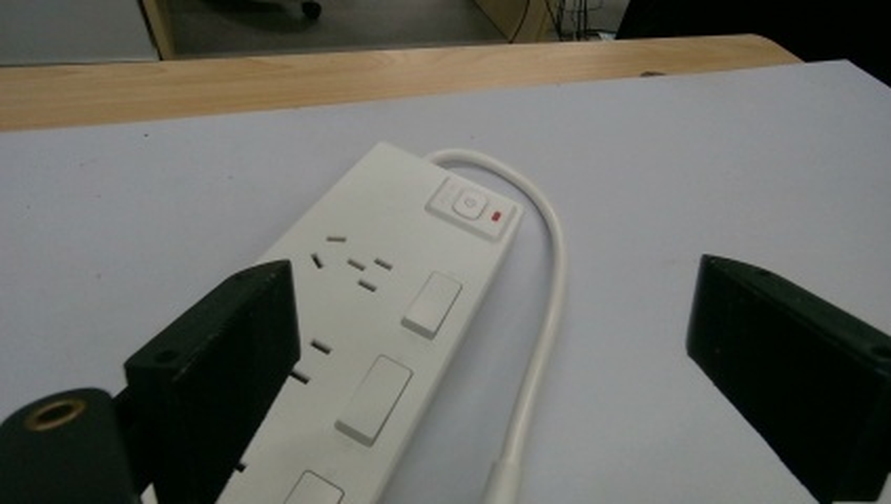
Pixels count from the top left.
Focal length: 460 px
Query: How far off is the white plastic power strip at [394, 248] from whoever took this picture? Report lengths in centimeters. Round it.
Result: It's about 20 cm away.
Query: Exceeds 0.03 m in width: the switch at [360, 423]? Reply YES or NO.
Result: NO
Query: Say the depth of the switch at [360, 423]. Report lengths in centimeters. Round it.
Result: Somewhere near 15 cm.
